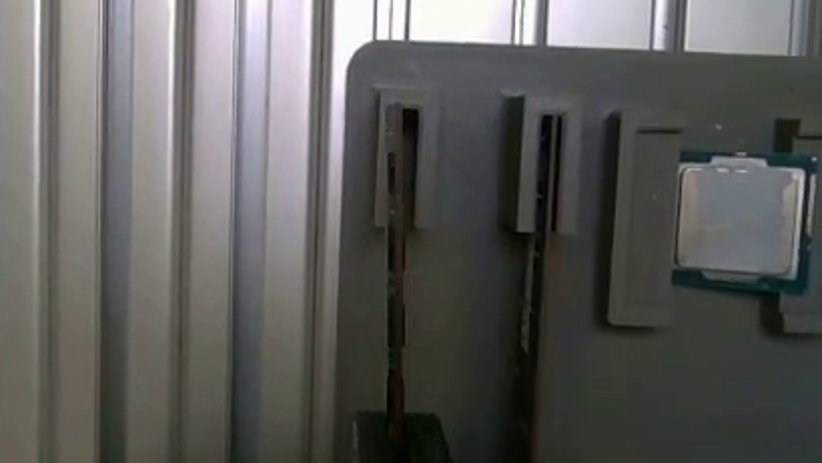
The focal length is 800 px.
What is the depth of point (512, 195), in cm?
21.5
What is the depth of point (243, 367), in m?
0.234
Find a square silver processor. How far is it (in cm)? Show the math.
Pixel: (740, 229)
Endpoints: (677, 214), (803, 221)
Apparent span = sqrt((803 - 677)^2 + (221 - 214)^2) = 126 px
True span ≈ 3.2 cm
Depth = focal length * true span / apparent span = 800 * 3.2 / 126 = 20.3 cm
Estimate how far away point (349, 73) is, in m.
0.222
